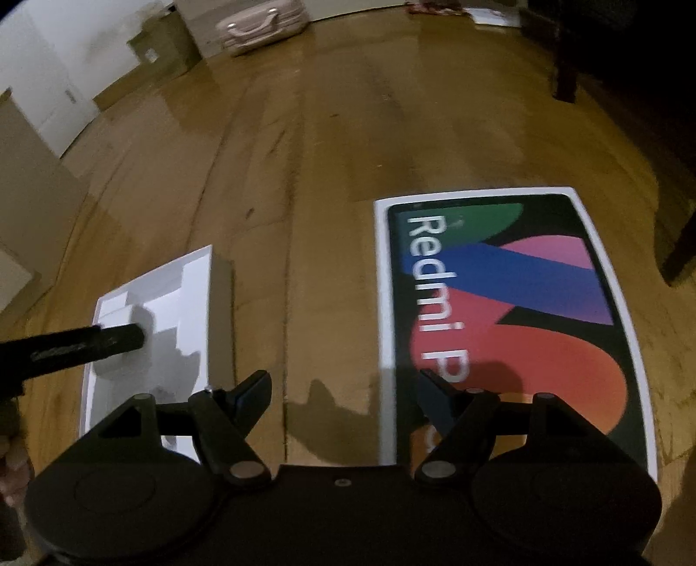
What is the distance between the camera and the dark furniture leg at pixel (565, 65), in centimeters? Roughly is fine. 29
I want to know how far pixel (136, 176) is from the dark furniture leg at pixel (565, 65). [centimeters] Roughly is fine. 76
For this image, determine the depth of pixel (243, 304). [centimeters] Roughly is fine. 28
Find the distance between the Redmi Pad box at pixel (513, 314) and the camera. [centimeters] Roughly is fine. 18
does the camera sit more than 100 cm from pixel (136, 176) No.
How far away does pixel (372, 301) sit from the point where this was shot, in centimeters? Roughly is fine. 25
